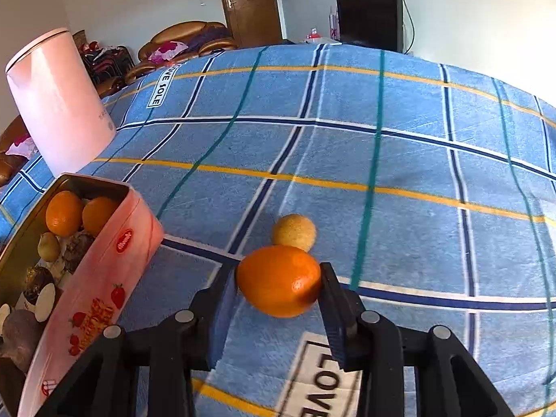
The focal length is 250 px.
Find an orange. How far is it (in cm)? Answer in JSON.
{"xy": [279, 279], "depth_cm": 9.7}
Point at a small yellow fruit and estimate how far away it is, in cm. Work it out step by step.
Position in the image: (295, 230)
Opposite edges: (274, 226), (315, 236)
Size in the image = √((315 - 274)² + (236 - 226)²) = 42 px
Real size ≈ 2.5 cm
Depth = focal length · real size / size in the image = 250 · 2.5 / 42 = 14.9 cm
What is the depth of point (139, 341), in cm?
6.3
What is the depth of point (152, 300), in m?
0.14
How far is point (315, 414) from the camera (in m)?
0.09
